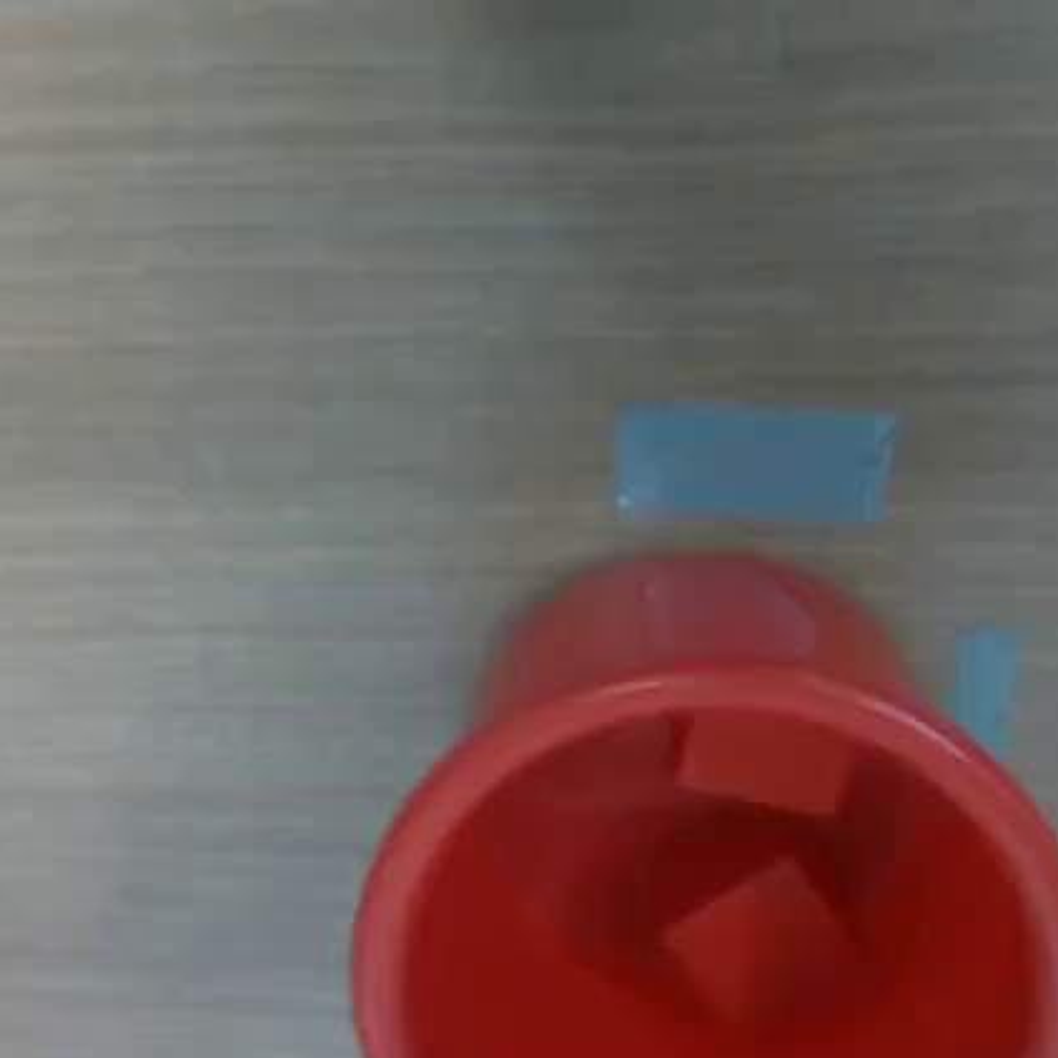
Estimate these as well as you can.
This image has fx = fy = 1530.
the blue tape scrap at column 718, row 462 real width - 0.02 m
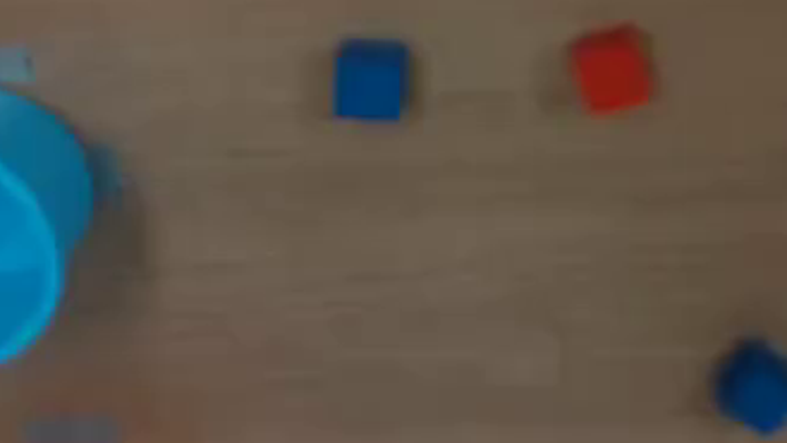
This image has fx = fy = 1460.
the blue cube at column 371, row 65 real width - 0.03 m
